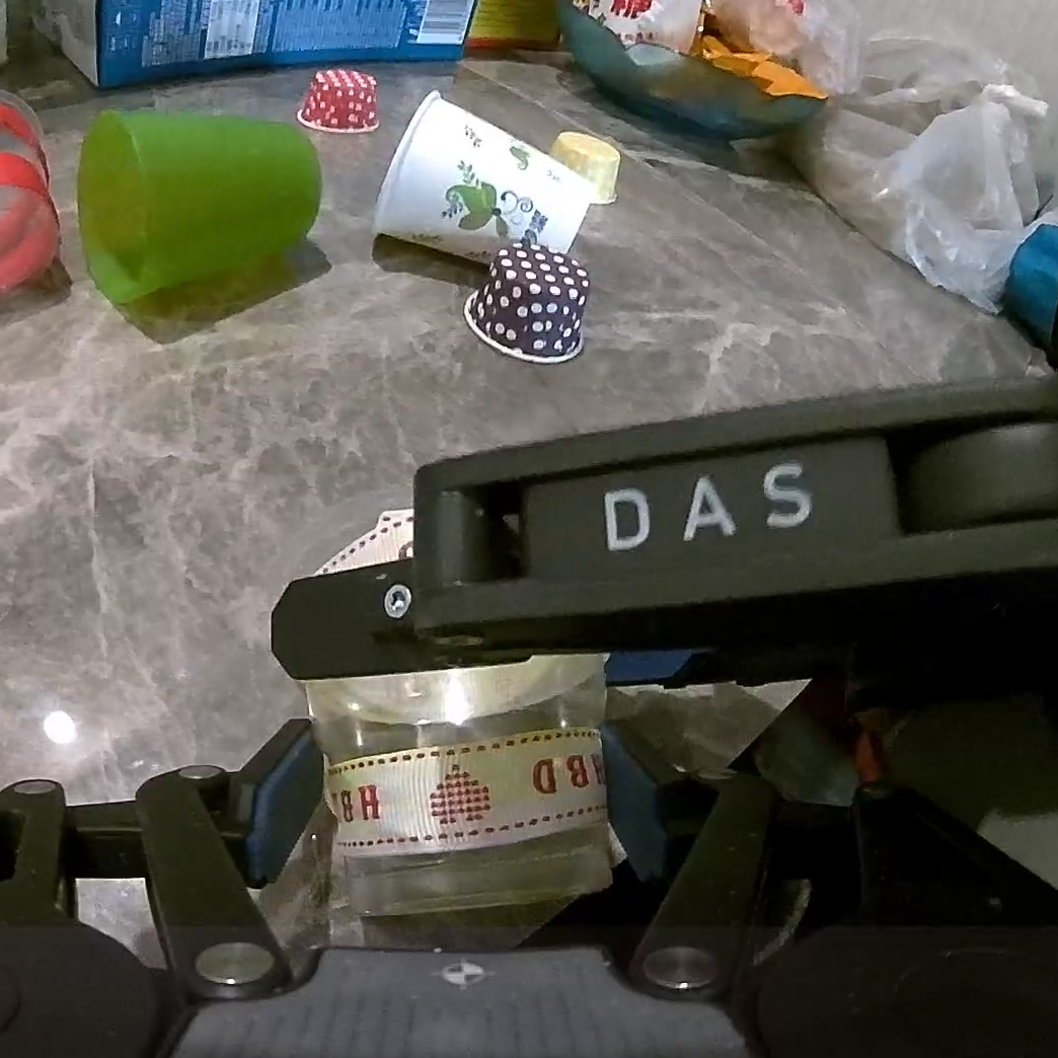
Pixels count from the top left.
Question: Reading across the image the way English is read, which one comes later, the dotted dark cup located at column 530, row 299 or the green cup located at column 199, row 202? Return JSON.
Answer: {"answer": "the dotted dark cup"}

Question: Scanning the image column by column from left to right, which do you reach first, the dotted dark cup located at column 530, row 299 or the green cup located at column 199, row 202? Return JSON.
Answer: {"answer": "the green cup"}

